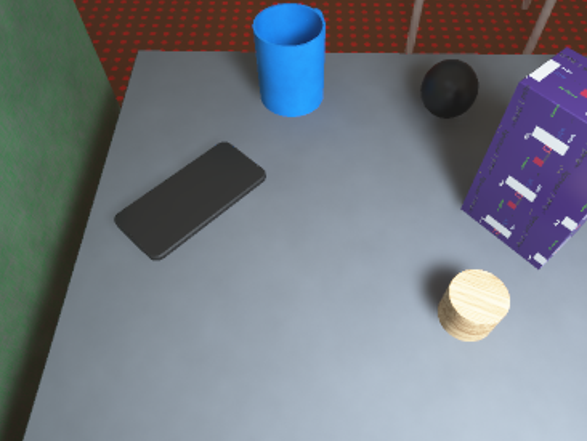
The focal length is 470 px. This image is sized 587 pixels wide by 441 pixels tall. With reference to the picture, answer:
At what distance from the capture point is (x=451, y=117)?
0.576m

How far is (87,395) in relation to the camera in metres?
0.408

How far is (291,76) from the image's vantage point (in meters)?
0.549

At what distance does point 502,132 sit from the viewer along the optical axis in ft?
1.351

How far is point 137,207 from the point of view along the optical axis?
0.513 metres

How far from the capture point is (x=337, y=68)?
649mm

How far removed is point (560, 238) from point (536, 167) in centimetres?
7.3

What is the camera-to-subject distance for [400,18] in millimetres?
1805

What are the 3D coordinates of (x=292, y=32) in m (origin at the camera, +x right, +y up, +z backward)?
(-0.001, 0.225, -0.592)

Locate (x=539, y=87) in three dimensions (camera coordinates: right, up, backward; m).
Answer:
(0.191, 0.103, -0.369)

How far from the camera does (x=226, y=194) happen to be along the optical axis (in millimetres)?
520

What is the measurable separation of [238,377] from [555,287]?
0.319 metres

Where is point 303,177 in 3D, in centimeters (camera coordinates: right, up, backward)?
(1.1, 4.8, -54.2)

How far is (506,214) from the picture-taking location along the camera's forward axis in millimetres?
460
